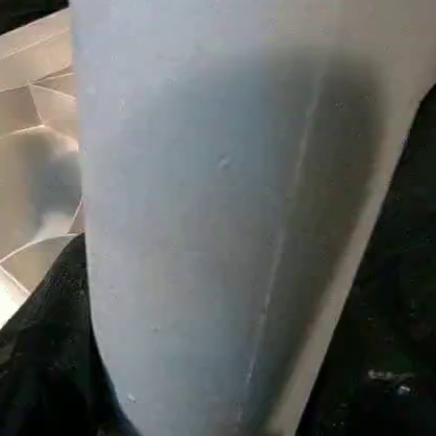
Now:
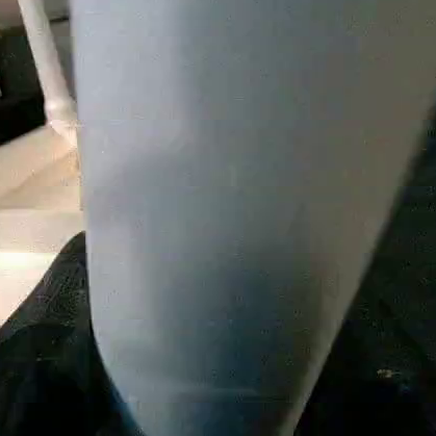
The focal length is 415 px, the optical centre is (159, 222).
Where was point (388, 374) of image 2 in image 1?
on the gripper
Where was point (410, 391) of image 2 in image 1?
on the gripper
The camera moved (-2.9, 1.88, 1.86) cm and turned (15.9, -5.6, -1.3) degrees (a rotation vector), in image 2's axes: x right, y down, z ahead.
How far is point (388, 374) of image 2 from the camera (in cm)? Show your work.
Match in image 1: it moves with the camera, so can't triangulate
Estimated depth ≈ 5.9 cm
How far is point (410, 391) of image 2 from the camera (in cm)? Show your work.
Match in image 1: it moves with the camera, so can't triangulate
Estimated depth ≈ 5.7 cm
